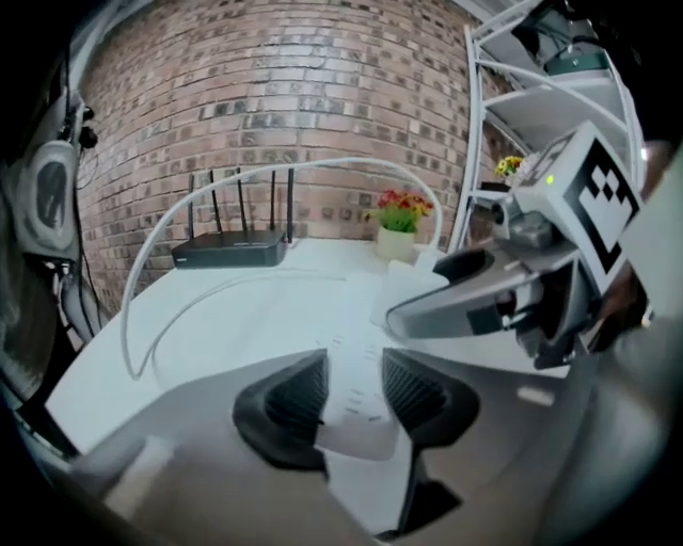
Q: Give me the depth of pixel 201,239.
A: It's about 30.5 centimeters away.
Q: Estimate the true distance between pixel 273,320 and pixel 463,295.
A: Around 18.5 centimeters.
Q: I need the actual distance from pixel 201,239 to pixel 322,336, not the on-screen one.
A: I'd say 38.3 centimeters.
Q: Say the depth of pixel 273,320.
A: About 17.6 centimeters from the camera.
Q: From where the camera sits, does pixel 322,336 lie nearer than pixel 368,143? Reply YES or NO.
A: YES
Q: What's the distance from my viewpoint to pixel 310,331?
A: Its depth is about 16.9 centimeters.
